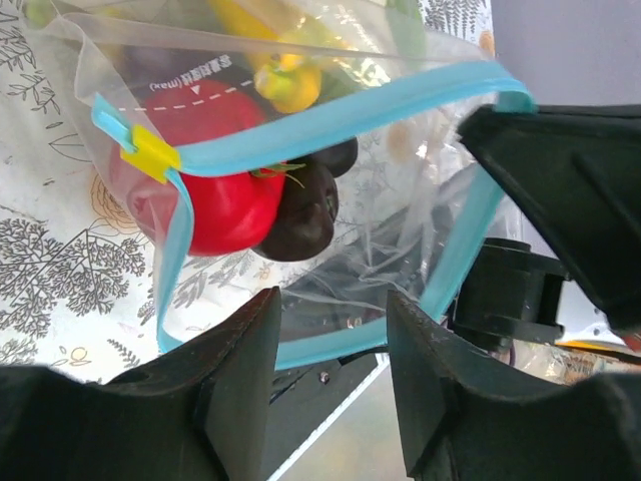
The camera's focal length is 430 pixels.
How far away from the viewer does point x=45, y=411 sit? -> 35 mm
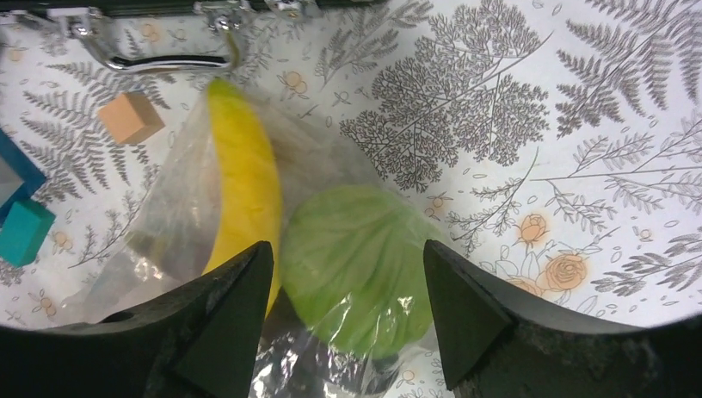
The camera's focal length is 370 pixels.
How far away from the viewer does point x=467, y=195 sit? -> 256 mm
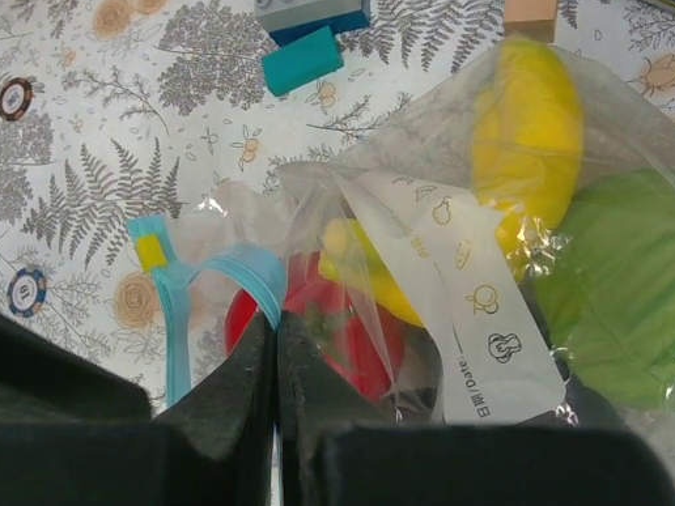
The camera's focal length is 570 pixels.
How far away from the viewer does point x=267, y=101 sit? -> 377 mm
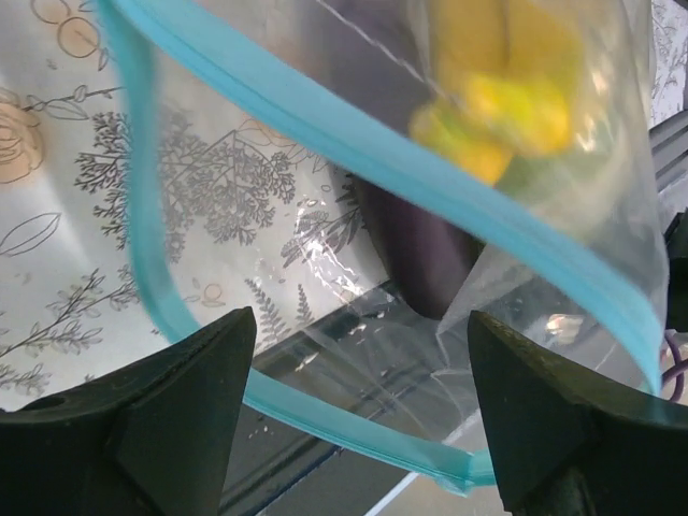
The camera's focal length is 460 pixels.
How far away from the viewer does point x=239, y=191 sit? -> 198 mm
